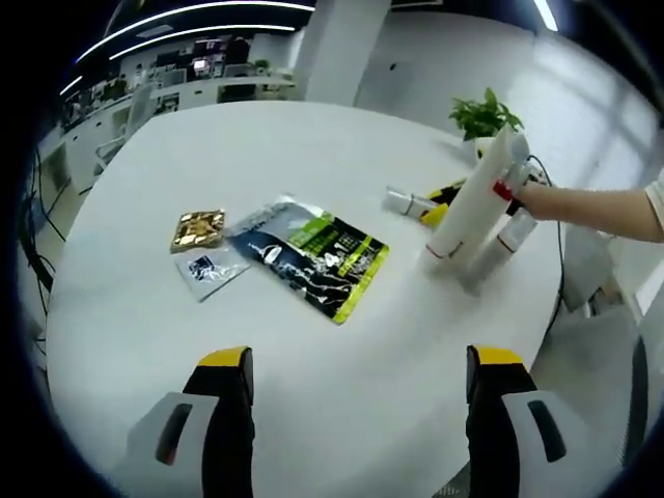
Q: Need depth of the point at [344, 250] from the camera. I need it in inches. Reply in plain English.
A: Relative to the camera, the point at [344, 250] sits at a depth of 9.4 in.
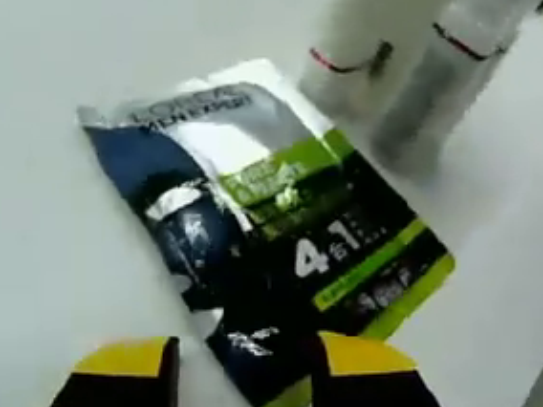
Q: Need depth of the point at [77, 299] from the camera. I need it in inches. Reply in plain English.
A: Relative to the camera, the point at [77, 299] sits at a depth of 5.1 in.
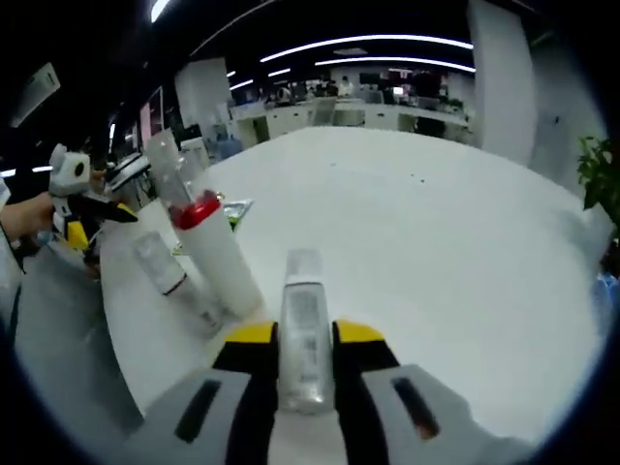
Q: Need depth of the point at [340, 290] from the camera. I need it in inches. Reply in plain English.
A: Relative to the camera, the point at [340, 290] sits at a depth of 8.2 in.
